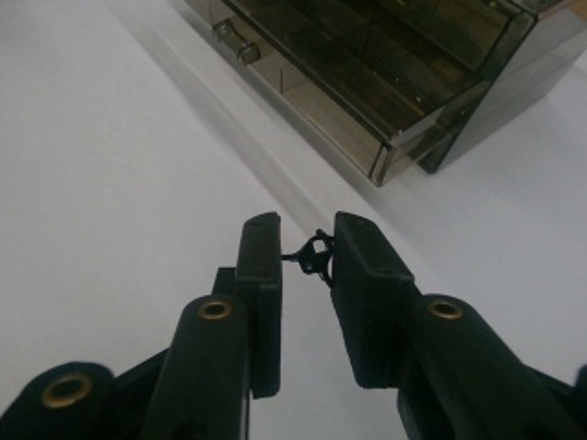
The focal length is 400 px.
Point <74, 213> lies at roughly 21.0 cm from the camera.
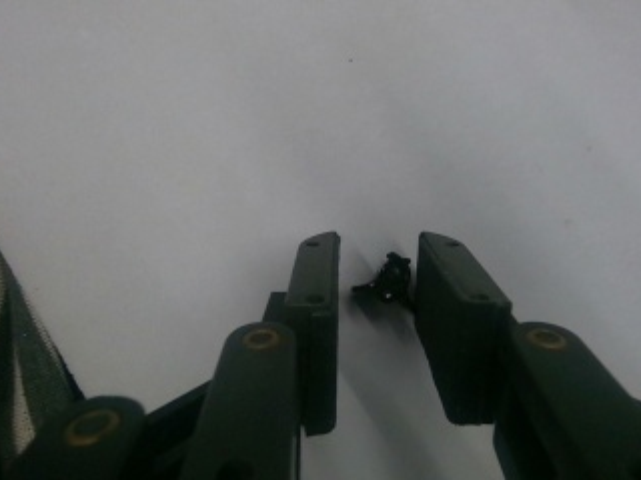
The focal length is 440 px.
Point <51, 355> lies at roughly 11.2 cm from the camera.
